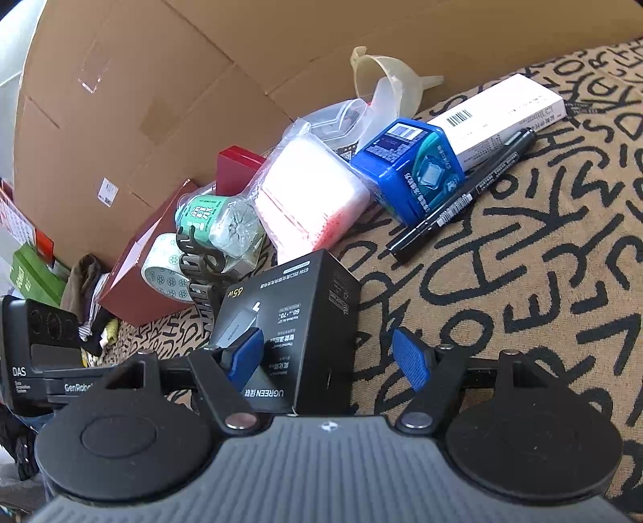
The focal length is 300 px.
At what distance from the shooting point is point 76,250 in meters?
0.69

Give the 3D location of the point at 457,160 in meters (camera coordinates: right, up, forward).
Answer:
(0.086, 0.069, 0.183)

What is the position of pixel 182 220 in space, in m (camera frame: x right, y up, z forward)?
(-0.176, 0.050, 0.325)

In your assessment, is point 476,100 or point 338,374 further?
point 476,100

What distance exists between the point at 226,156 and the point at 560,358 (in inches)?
14.13

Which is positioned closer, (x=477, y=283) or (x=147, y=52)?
(x=477, y=283)

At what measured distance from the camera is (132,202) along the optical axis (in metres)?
0.51

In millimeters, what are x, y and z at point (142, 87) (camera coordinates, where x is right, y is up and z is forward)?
(-275, 255, 320)

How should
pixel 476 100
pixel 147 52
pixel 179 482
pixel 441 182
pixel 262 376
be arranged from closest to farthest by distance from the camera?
pixel 179 482 < pixel 262 376 < pixel 441 182 < pixel 476 100 < pixel 147 52

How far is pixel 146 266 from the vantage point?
0.31 m

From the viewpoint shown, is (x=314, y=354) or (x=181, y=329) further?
(x=181, y=329)

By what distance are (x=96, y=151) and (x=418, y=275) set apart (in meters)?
0.58

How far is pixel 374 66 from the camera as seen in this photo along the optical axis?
266 mm

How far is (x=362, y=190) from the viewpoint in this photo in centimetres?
22.9

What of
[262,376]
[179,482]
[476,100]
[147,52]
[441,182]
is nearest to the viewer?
[179,482]

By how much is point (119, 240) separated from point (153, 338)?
0.33 m

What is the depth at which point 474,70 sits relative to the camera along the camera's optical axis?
10.31 inches

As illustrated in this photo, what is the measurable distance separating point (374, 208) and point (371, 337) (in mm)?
118

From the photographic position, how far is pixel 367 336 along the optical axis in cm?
17.9

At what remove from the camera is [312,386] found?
0.13 metres

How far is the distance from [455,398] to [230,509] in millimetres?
59

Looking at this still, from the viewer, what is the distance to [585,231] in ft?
0.39

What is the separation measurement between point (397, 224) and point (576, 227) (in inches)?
5.17
